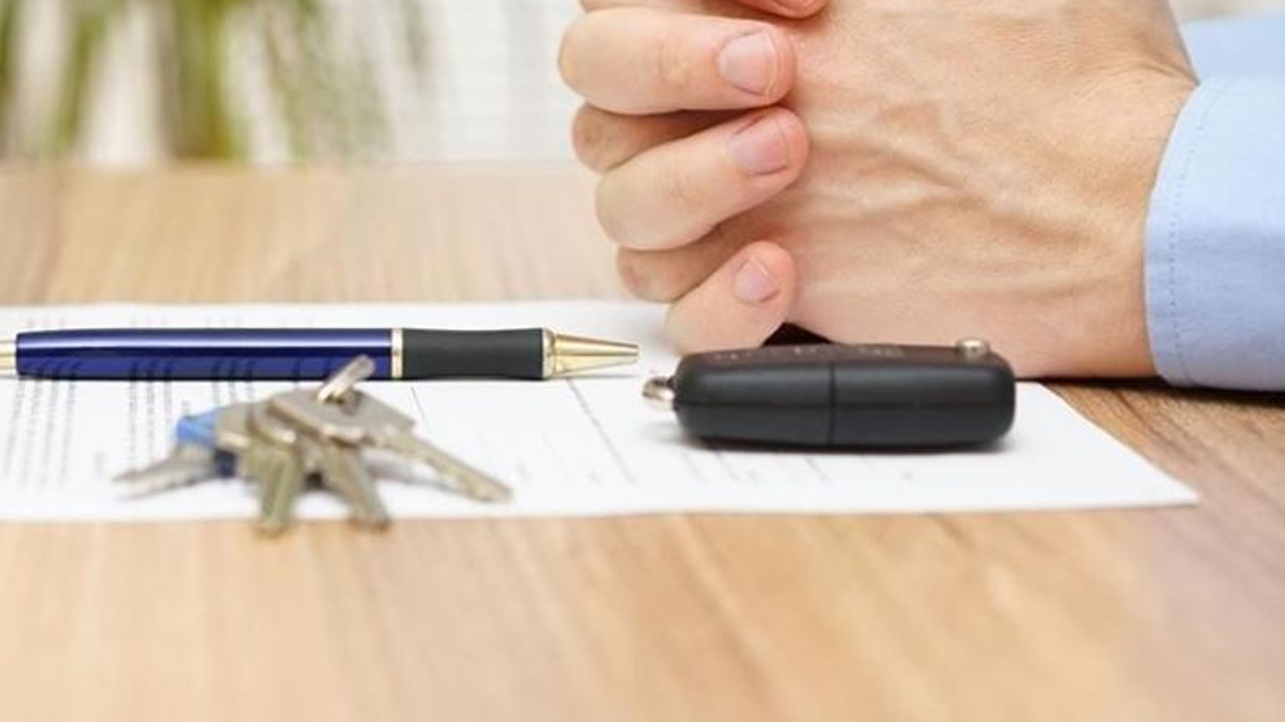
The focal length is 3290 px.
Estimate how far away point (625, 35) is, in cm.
72.9
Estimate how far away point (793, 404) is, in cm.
62.6
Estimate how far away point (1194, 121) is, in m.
0.700
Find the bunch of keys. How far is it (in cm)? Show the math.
Location: (306, 451)
Edges: (118, 476), (507, 487)
Apparent size = √((507 − 118)² + (487 − 476)²) = 389 px
True size ≈ 7.2 cm
Distance from the camera = focal length × true size / apparent size = 3290 × 7.2 / 389 = 60.9 cm
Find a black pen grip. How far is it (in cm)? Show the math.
Location: (473, 353)
Edges: (401, 353), (541, 353)
Apparent size = 541 − 401 = 140 px
True size ≈ 3.0 cm
Distance from the camera = focal length × true size / apparent size = 3290 × 3.0 / 140 = 70.5 cm
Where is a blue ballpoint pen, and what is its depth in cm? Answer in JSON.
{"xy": [295, 352], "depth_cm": 69.0}
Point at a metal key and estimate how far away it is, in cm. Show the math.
Location: (383, 436)
Edges: (273, 397), (509, 489)
Apparent size = √((509 − 273)² + (489 − 397)²) = 253 px
True size ≈ 4.7 cm
Distance from the camera = focal length × true size / apparent size = 3290 × 4.7 / 253 = 61.1 cm
